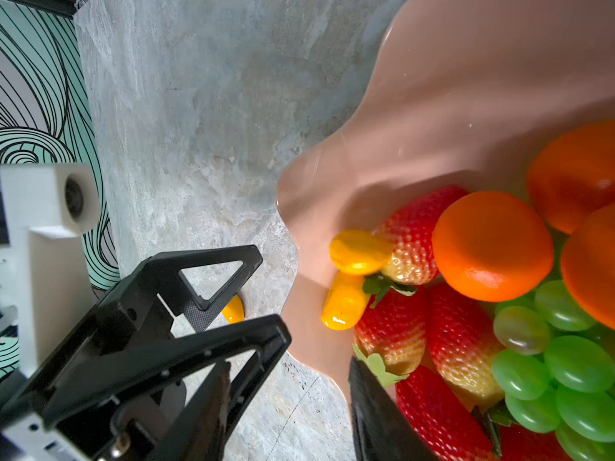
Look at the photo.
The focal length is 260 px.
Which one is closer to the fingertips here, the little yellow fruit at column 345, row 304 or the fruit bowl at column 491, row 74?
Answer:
little yellow fruit
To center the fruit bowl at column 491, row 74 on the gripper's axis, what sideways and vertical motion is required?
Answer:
3.4 inches to the right; 3.7 inches up
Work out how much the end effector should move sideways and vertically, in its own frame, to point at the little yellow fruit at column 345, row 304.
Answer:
1.4 inches to the right; 0.9 inches down
